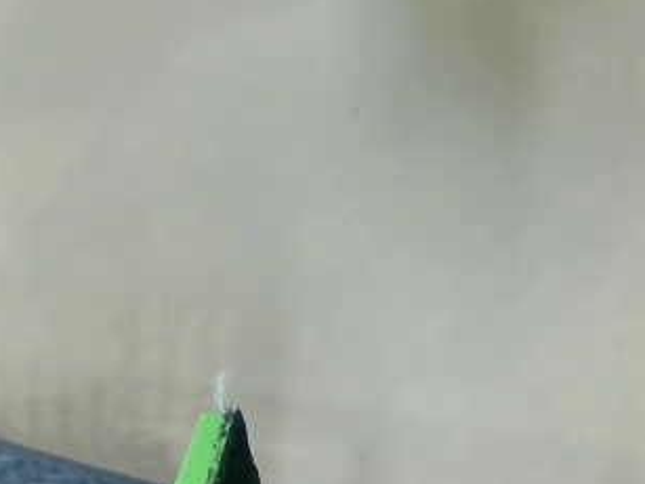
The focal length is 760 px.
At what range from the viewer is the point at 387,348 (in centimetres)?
27.8

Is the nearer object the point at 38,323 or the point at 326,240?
the point at 326,240

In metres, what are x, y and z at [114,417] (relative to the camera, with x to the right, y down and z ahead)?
(-0.088, 0.076, 0.313)

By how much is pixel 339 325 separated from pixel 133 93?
0.400ft

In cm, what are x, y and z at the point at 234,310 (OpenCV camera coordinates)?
(-3.4, 2.6, 29.2)

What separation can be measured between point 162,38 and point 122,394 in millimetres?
148

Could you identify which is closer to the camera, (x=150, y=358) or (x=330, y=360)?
(x=330, y=360)

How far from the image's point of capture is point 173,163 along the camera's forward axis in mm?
293

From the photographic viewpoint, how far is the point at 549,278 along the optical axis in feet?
0.85

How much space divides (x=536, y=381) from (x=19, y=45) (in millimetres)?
252

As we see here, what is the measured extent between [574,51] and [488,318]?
0.10 metres

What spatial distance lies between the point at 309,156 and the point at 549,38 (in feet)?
0.32

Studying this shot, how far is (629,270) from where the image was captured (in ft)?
0.83

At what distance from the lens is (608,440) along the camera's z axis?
260 millimetres

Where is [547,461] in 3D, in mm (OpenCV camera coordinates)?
(83, 81, 267)

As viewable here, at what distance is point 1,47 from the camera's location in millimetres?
310

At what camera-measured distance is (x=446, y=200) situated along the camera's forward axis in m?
0.27

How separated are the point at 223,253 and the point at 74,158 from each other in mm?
77

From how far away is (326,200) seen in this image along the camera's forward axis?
0.28m

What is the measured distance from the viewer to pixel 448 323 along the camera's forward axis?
0.890 feet

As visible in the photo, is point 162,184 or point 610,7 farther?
point 162,184

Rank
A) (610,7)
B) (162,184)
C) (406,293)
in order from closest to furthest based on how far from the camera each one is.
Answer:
(610,7), (406,293), (162,184)

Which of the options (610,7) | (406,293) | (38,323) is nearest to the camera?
(610,7)
